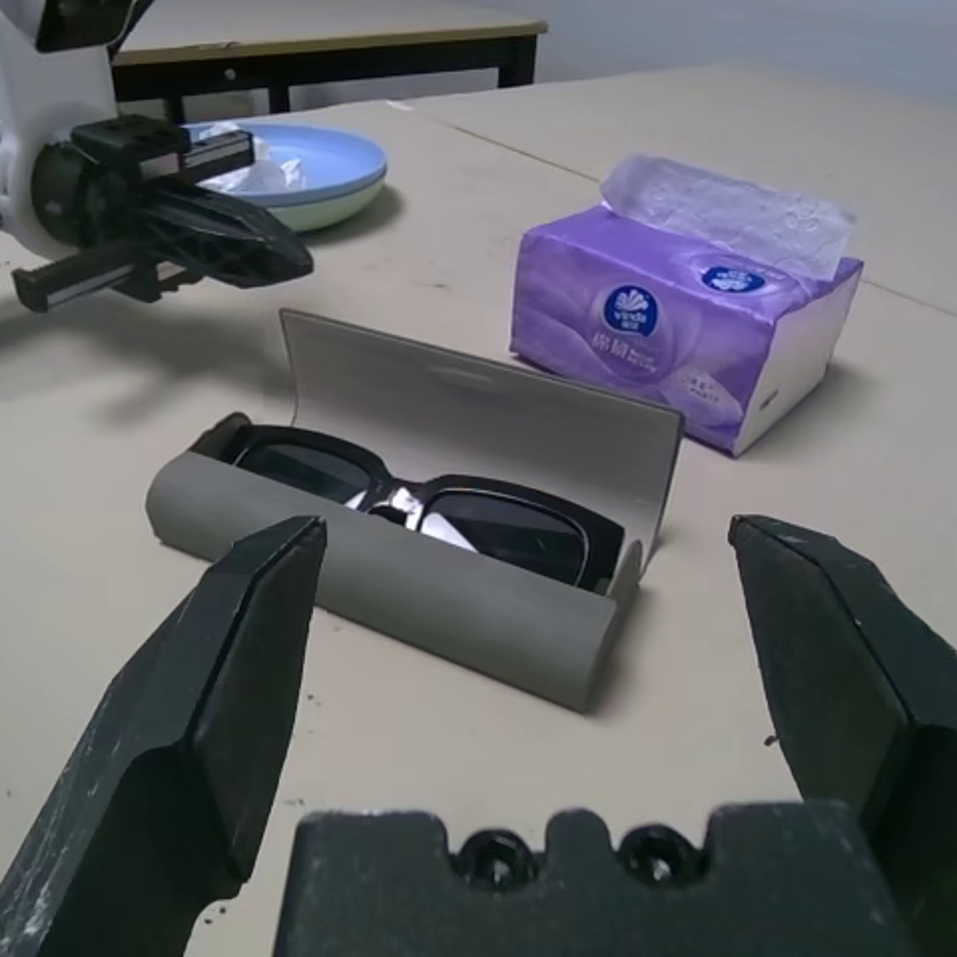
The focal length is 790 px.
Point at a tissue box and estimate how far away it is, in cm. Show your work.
Pixel: (629, 308)
Edges: (516, 299), (826, 363)
Size in pixels = √((826 - 516)² + (363 - 299)²) = 317 px
True size ≈ 14.1 cm
Depth = focal length · true size / size in pixels = 790 · 14.1 / 317 = 35.1 cm
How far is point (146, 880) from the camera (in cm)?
7.5
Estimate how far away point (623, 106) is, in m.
0.894
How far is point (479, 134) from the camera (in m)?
0.762
